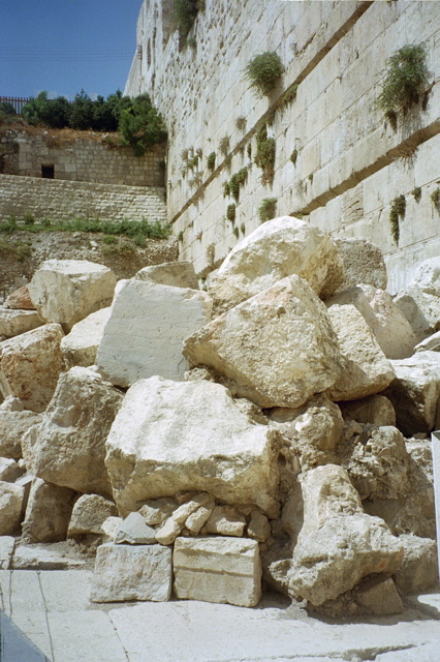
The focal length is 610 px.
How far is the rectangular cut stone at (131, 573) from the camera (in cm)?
291.0
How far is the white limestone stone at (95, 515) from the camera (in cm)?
366.6
